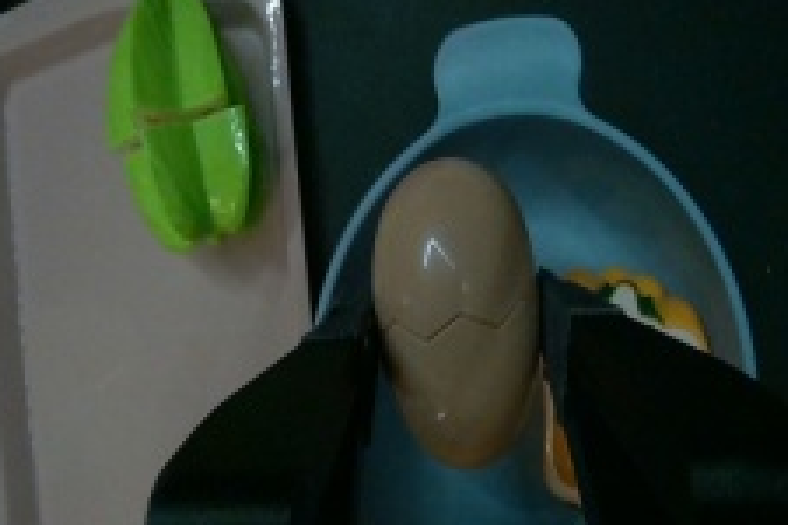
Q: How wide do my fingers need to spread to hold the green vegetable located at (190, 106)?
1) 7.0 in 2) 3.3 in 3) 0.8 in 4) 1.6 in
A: 4)
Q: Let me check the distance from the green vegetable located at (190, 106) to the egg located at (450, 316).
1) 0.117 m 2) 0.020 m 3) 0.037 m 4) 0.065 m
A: 1)
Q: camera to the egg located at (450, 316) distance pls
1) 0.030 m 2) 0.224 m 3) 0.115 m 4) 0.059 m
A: 3)
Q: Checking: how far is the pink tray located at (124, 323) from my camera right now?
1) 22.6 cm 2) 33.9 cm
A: 1)
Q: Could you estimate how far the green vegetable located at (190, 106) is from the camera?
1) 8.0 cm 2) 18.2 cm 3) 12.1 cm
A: 2)
